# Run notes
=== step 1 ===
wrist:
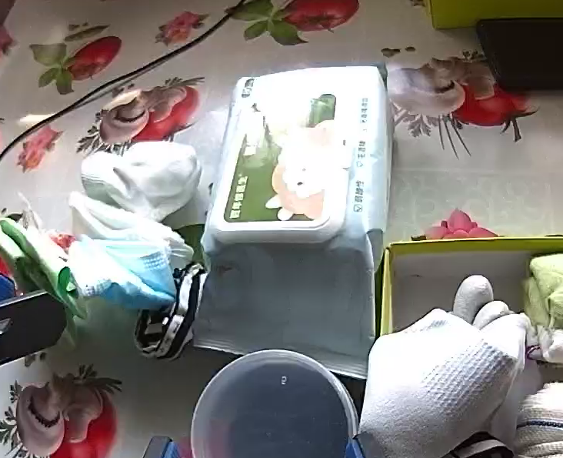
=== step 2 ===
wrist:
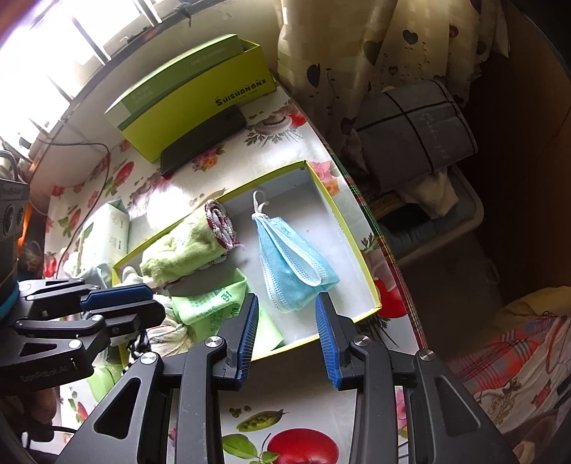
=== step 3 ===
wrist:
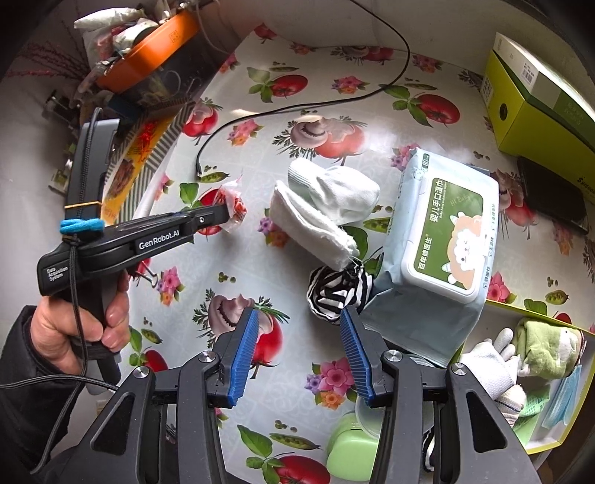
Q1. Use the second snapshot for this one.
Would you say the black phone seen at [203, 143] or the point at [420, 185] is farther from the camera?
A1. point at [420, 185]

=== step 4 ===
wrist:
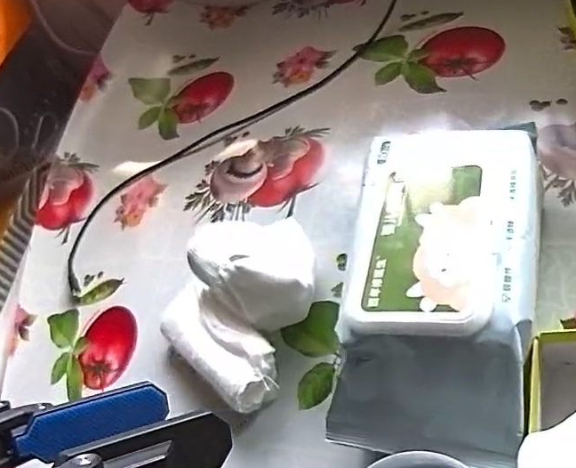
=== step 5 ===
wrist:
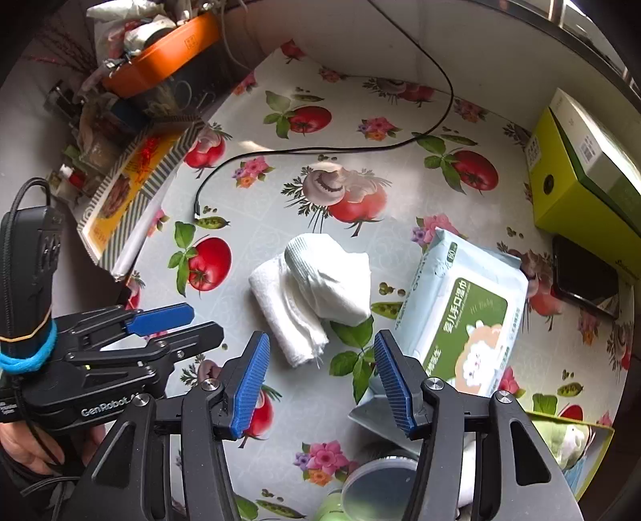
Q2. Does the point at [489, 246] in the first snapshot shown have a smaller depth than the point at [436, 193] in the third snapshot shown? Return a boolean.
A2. False

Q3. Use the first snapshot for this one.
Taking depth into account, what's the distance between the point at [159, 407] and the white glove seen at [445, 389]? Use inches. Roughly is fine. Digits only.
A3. 7

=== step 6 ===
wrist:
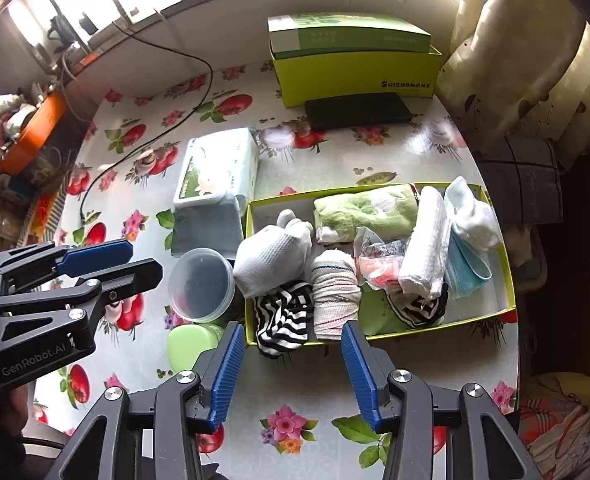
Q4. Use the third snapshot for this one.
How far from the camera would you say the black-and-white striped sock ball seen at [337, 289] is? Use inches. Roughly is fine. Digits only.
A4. 8

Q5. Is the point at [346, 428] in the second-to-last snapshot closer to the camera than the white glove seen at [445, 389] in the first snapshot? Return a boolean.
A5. False

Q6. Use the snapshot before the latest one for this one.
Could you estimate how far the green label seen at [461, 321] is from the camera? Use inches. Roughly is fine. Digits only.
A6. 6

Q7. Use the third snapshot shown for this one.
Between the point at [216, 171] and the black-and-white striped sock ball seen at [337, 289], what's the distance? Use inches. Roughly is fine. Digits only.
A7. 10

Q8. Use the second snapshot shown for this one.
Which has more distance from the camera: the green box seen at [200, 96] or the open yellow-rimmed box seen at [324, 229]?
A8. green box

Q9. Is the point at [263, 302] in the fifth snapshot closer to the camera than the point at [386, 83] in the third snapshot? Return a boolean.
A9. True

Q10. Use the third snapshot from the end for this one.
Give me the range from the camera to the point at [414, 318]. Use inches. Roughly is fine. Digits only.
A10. 9

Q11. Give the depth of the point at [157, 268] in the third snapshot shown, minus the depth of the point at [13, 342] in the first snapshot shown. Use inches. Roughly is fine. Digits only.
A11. 7

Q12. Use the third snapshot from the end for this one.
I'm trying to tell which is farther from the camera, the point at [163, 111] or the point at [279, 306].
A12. point at [163, 111]

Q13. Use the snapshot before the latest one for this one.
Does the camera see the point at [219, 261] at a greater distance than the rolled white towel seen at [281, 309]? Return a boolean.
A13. True

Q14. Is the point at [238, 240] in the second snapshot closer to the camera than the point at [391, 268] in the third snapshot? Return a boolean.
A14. False

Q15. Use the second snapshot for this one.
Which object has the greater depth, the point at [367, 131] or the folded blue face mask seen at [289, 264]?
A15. point at [367, 131]

